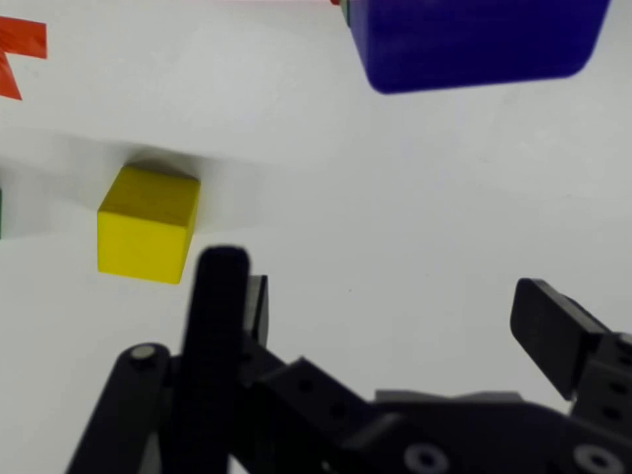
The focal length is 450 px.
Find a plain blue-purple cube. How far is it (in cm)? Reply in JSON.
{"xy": [434, 43], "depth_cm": 9.7}
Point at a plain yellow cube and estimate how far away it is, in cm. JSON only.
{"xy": [147, 209], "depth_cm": 25.9}
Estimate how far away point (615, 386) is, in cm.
9.2
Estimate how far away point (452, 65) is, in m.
0.10
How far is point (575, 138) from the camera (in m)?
0.28
